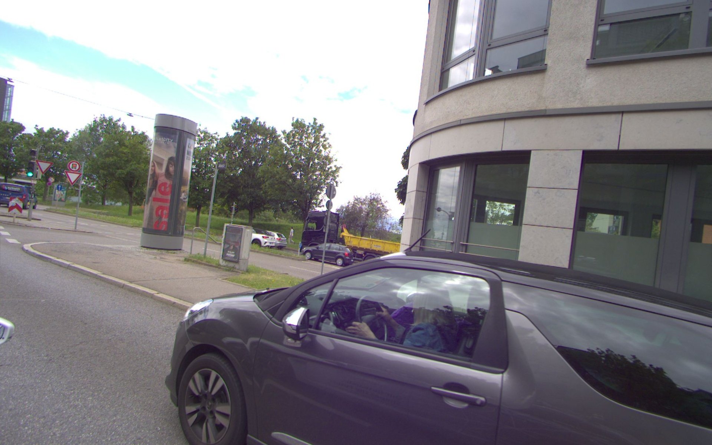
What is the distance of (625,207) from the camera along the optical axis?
949 centimetres

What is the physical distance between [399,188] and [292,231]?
32759 millimetres

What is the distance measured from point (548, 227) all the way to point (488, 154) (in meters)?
1.43

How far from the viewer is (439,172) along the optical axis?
6925 mm

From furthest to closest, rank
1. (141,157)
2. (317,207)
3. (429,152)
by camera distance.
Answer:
(141,157) → (317,207) → (429,152)

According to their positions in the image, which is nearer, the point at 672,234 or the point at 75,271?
the point at 672,234

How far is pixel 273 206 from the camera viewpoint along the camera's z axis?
40.4 m

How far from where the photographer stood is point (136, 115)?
3599 centimetres

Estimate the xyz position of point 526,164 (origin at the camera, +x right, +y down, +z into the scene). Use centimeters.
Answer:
(241, -94, 524)

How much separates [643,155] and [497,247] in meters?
2.08

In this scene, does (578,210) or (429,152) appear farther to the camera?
(429,152)

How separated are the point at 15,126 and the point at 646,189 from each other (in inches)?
2645

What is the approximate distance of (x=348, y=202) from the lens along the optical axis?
40.3 meters

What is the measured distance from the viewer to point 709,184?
20.8 ft

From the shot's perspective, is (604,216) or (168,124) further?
(168,124)

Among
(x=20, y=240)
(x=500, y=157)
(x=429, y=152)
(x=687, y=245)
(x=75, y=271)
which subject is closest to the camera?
(x=687, y=245)

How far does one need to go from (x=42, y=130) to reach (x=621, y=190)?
60.4 m

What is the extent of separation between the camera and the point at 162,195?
13433mm

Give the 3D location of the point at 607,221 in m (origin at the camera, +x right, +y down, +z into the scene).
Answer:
(3.25, -0.14, 4.77)

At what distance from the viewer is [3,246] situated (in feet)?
32.6

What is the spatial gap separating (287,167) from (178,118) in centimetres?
1872

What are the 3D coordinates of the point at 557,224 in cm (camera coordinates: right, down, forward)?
(265, -10, 485)

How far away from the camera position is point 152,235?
526 inches
